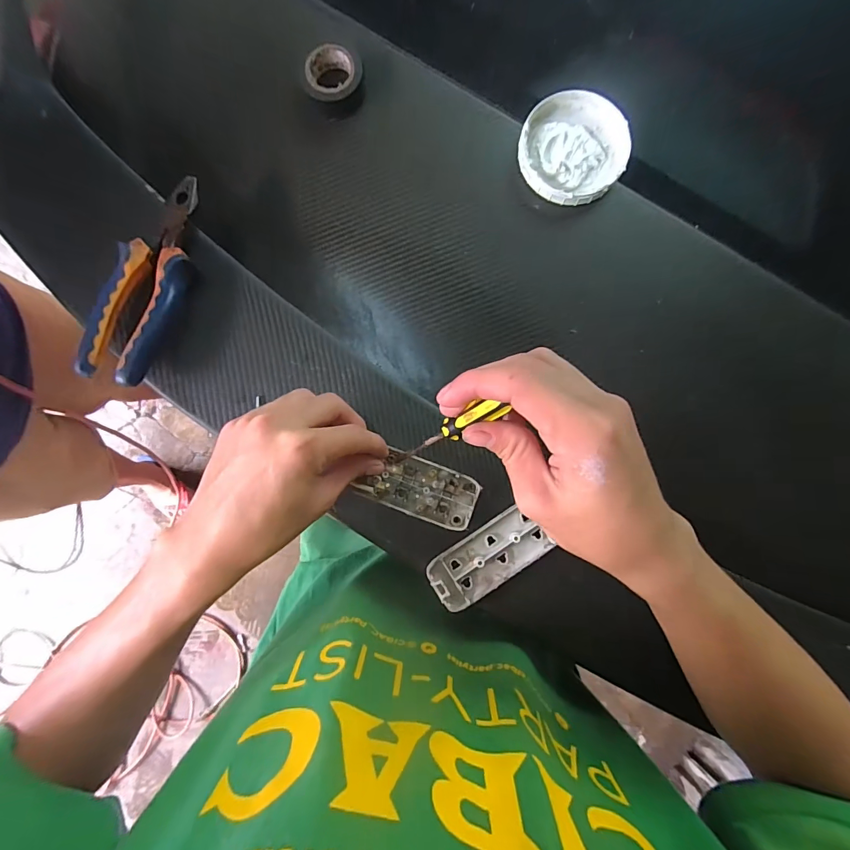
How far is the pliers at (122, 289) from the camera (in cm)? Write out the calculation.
Edges: (196, 183), (114, 375)
Real span across the line of sight ~ 16.5 cm
Span in pixels = sqrt((196 - 114)**2 + (375 - 183)**2) = 209 px
Focal length ~ 410 px
Distance = focal length * real span / span in pixels = 410 * 16.5 / 209 = 32.4 cm
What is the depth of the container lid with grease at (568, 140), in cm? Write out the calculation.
Edges: (574, 89), (574, 207)
Real span across the line of sight ~ 10.5 cm
Span in pixels = 207 - 89 = 118 px
Distance = focal length * real span / span in pixels = 410 * 10.5 / 118 = 36.5 cm
